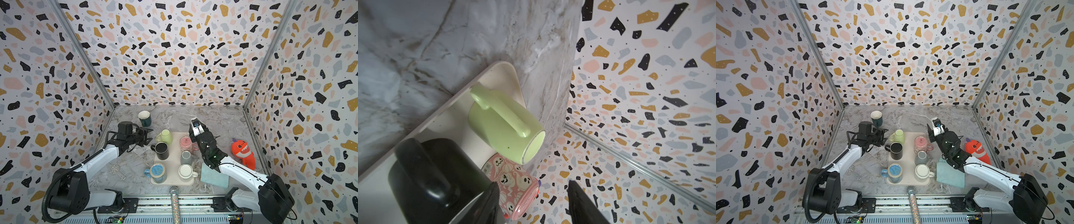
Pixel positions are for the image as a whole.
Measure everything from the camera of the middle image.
**Question:** Which way to the pink ghost-print mug @ (513, 182) from the tool tip, left or right?
**Answer:** left

**Question:** How far forward until the jaws are level with the pink ghost-print mug @ (513, 182) in mm?
**Answer:** 117 millimetres

**Question:** Side offset from my fingertips to the light green mug @ (501, 124) in mm?
**Answer:** left by 43 millimetres

**Question:** Where does the light green mug @ (501, 124) lie vertically with respect to the gripper's line of approach, according to the wrist camera in mm?
**Answer:** up by 5 millimetres

**Question:** How deep is the light green mug @ (501, 124) relative to the fingertips, in the gripper's pointing direction in mm?
**Answer:** 86 millimetres

